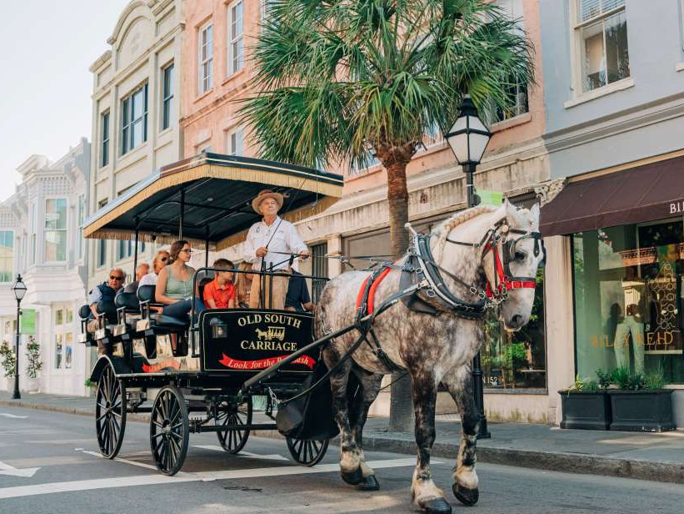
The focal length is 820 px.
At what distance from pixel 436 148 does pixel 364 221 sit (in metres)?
2.55

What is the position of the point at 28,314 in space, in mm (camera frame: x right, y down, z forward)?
(-14433, 2668, 37167)

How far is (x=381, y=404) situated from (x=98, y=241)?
17.3 m

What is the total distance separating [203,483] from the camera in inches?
284

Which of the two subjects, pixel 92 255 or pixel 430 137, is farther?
pixel 92 255

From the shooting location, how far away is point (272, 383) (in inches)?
308

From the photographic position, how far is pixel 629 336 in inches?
493

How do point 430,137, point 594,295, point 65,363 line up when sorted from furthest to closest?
point 65,363 → point 430,137 → point 594,295

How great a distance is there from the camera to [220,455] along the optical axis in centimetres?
962

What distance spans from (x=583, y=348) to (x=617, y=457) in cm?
463

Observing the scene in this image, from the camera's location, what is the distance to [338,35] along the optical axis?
1297 cm

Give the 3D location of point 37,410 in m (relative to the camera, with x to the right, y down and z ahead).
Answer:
(-8.68, 4.39, 23.03)

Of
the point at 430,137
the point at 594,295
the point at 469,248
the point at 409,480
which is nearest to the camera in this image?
the point at 469,248

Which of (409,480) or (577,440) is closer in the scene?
(409,480)

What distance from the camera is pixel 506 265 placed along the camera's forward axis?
575cm

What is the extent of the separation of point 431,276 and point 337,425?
80.1 inches

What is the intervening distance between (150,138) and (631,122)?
18711mm

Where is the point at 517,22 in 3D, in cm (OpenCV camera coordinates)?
(302, -402, 1415)

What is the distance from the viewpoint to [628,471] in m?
8.21

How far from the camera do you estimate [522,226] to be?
5.76m

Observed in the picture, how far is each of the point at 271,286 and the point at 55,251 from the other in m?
28.9

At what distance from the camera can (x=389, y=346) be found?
21.1 ft

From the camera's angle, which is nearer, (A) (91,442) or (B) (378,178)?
(A) (91,442)
